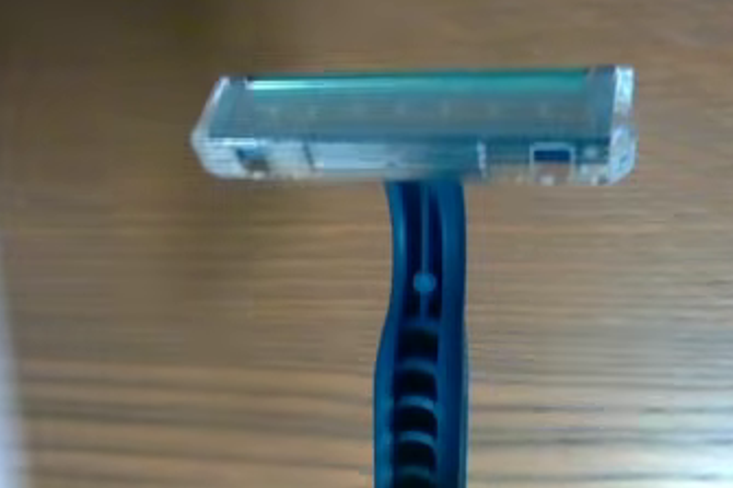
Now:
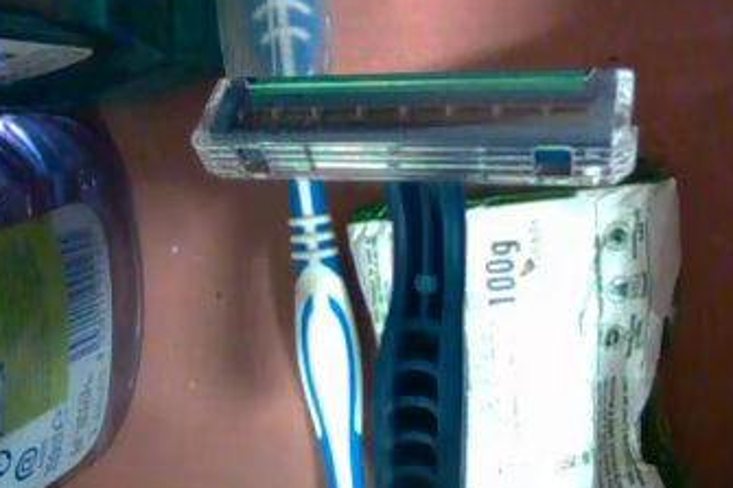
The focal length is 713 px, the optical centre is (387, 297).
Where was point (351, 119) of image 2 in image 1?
moved
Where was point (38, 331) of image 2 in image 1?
out of view
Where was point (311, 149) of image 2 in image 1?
moved
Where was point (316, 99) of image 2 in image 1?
moved
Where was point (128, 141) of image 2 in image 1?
out of view
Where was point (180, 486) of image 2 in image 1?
out of view
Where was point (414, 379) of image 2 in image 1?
on the gripper
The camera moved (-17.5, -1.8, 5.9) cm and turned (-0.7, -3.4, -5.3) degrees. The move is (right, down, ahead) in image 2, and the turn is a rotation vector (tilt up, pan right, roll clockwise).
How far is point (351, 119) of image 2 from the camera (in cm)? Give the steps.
Same point in image 1: it moved, so can't triangulate
Depth by eye: about 7.3 cm
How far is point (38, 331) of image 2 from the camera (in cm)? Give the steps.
Same point in image 1: out of view, so can't triangulate
Depth by eye: about 12.7 cm
